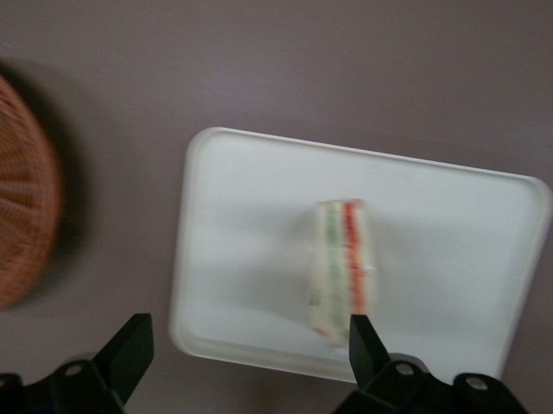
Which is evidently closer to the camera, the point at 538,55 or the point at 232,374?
the point at 538,55

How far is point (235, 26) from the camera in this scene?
13.24 inches

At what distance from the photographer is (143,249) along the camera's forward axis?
38.3cm

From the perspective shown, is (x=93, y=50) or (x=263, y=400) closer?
(x=93, y=50)

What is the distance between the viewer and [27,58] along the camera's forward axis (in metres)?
0.35

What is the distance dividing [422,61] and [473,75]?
2.04 inches

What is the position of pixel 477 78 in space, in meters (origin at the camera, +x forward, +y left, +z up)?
(0.333, -0.198, 0.134)

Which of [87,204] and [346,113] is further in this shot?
[87,204]

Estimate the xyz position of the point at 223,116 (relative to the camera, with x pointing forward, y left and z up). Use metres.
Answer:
(0.353, 0.059, 0.100)

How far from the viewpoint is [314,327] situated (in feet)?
1.28

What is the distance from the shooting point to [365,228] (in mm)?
365

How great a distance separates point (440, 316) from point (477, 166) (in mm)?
170

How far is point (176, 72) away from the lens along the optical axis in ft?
1.14

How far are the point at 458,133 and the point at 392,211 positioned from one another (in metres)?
0.10

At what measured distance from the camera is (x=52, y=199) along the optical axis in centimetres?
31.5

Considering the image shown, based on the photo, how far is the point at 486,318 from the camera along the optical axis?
376mm

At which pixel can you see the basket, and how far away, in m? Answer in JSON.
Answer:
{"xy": [22, 228], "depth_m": 0.373}

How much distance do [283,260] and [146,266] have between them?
0.16 m
